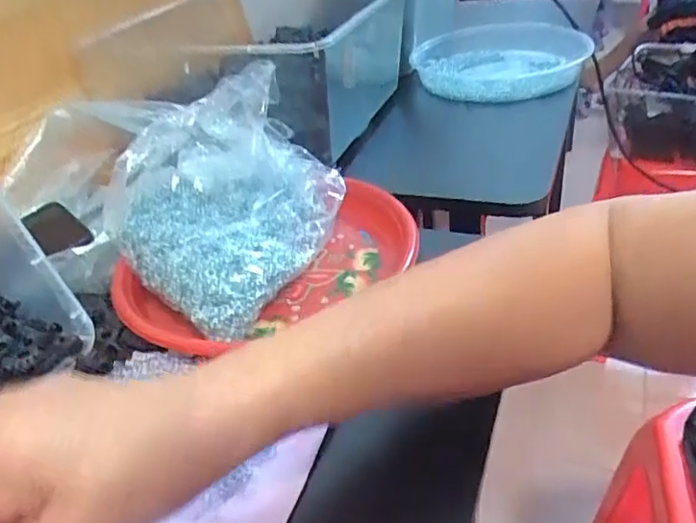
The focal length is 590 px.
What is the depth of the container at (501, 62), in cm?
80.6
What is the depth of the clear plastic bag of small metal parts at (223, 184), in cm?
47.5
